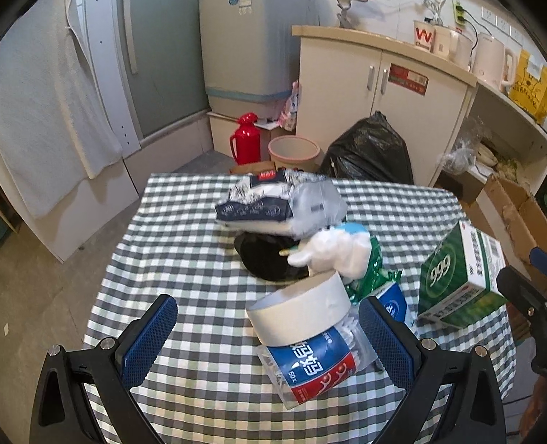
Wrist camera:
Along the viewing direction, how far away is the white tape roll @ <297, 311>? -> Measured from the camera, the white tape roll @ <297, 311> is 13.2 cm away.
In three-dimensional space, how far apart are the black container @ <264, 257> and pixel <225, 120>? -> The segment joining the black container @ <264, 257> and pixel <225, 120> has a length of 114.0 cm.
Tell me the distance between pixel <166, 67> and the white tape roll @ <297, 311>. -> Measured point to point, pixel <166, 67> and the white tape roll @ <297, 311> are 125.7 cm apart.
Where along the depth axis is the black container @ <264, 257>, counting from the camera? -> The camera is separated from the black container @ <264, 257> by 22.5 cm.
What depth does the camera see pixel <202, 296> at? -> The distance between the lens and pixel <202, 296> is 21.5 cm.
how far away is pixel <166, 67> from the camera in this shot -> Pixel <166, 67> sits 84.5 cm from the camera.
need distance the white-and-navy bag @ <276, 203> to pixel <109, 81> -> A string stretched from the white-and-navy bag @ <276, 203> to pixel <109, 81> would measure 107.5 cm.
Depth to the white-and-navy bag @ <276, 203>, please. -> Along the camera's viewing axis, the white-and-navy bag @ <276, 203> is 18.2 cm out.
